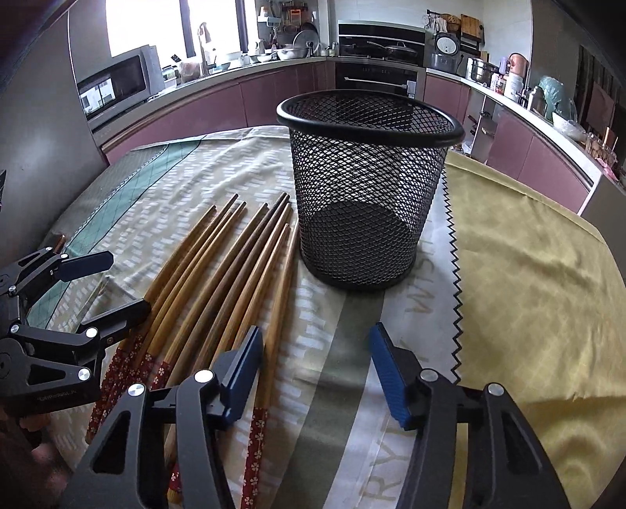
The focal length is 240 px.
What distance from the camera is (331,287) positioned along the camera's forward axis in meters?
0.147

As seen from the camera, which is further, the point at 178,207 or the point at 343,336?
the point at 178,207

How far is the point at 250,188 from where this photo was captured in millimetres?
221

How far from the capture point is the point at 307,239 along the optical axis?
0.142m

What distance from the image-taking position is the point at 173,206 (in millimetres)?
214

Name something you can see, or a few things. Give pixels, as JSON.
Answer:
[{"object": "yellow cloth", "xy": [528, 294]}, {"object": "black mesh cup", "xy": [364, 188]}]

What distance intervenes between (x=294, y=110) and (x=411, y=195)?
73mm

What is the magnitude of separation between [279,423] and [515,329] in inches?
6.25

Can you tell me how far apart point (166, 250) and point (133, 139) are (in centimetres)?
64.5

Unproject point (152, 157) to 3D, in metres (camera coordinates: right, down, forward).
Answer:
(-0.286, -0.200, 0.318)

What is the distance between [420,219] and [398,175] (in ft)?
0.127

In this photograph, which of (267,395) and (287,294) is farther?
(287,294)

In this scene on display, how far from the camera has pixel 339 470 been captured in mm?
84

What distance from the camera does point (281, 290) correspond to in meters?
0.143

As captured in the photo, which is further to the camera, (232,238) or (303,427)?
(232,238)

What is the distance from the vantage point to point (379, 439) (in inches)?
3.60

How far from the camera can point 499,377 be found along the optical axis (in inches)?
3.95

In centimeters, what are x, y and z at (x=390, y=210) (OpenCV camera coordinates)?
(3.3, -2.7, 9.9)
